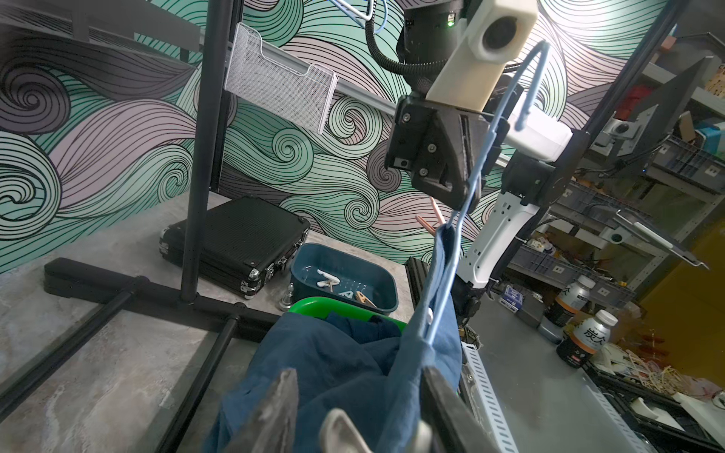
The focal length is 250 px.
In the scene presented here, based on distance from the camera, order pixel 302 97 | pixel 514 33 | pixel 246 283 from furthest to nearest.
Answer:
pixel 302 97 → pixel 246 283 → pixel 514 33

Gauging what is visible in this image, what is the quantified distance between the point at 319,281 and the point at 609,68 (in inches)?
37.31

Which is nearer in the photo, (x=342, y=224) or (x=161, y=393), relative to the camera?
(x=161, y=393)

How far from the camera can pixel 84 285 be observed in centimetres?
38.0

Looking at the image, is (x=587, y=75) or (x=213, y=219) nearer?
(x=213, y=219)

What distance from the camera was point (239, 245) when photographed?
0.523 meters

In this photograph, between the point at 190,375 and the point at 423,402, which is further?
the point at 190,375

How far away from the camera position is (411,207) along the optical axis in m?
0.866

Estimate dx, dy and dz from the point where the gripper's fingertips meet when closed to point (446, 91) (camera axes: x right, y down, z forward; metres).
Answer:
(0.076, -0.163, 0.123)

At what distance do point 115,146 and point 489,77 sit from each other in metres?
0.668

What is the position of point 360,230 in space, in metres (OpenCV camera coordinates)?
(0.009, -0.003, 0.908)

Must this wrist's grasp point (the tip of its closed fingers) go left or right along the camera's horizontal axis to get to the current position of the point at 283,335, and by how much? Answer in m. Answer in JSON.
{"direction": "left", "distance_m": 0.093}

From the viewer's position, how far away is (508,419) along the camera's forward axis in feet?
1.597

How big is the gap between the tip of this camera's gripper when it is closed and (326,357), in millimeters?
218

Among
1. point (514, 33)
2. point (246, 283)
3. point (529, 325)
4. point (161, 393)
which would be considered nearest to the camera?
point (514, 33)

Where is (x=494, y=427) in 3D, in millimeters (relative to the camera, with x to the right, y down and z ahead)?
(247, 331, 458)

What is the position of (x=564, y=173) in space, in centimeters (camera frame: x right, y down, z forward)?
(36.2, -9.5, 44.4)

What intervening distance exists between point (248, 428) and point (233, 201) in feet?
2.212

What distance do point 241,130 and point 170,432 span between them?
75.1cm

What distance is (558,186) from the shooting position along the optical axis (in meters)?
0.456

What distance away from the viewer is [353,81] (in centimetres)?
73.5

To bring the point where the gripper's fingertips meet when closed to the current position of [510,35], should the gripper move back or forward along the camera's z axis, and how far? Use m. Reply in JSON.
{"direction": "forward", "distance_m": 0.074}

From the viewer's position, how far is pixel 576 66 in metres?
0.696

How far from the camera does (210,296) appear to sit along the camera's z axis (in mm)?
474

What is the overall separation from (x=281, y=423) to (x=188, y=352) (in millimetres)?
407

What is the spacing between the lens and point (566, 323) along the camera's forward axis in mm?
831

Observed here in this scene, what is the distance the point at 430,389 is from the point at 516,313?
951 mm
